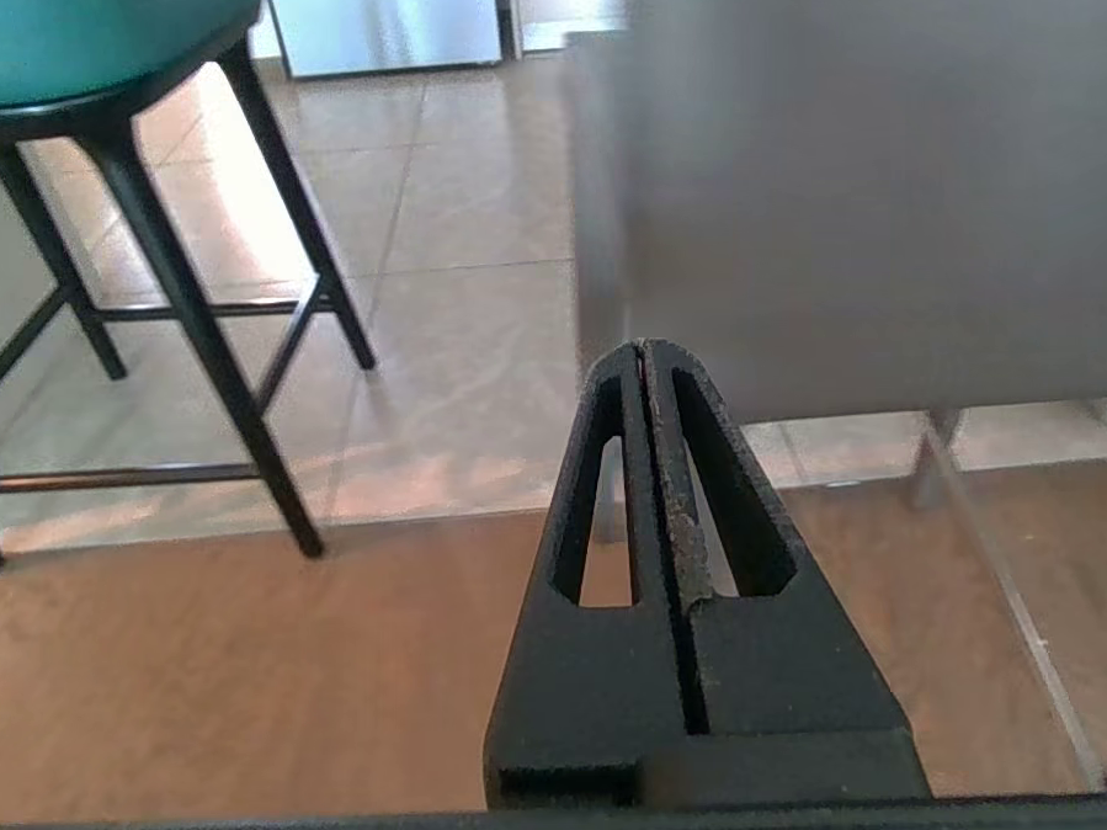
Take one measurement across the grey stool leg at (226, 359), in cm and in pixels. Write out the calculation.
Physical size ≈ 42.2 cm
Opposite edges: (102, 130), (295, 485)
Apparent size = √((295 - 102)² + (485 - 130)²) = 404 px
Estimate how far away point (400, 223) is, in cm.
164.5
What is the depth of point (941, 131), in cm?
25.5
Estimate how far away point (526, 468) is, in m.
1.075
